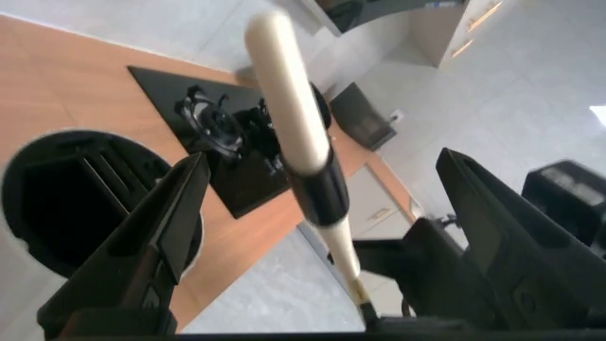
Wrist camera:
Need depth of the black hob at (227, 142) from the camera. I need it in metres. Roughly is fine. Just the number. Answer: 0.8
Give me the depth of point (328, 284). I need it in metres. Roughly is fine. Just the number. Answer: 2.1
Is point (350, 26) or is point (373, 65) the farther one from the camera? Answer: point (373, 65)
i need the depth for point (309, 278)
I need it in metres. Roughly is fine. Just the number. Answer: 1.9
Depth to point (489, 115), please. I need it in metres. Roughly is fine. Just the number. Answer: 2.0
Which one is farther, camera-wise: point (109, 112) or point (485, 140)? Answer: point (485, 140)
